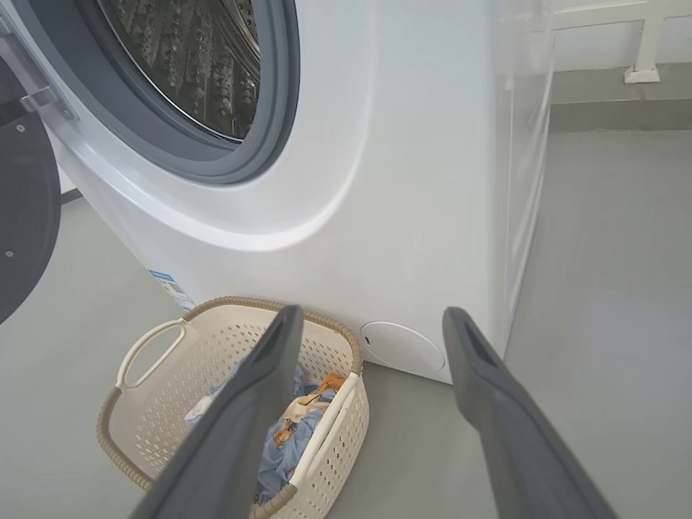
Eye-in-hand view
**Is the point at (181, 230) located more distant from the camera compared to the point at (580, 450)?**
yes

**Say which is nearer to the lens: the point at (544, 351) or the point at (315, 245).**
the point at (315, 245)

**Let me know the depth of the point at (448, 289).**
12.9 inches

**Say the depth of the point at (423, 29).**
8.0 inches

**Compute the depth of the point at (198, 262) in camera coordinates.**
20.9 inches

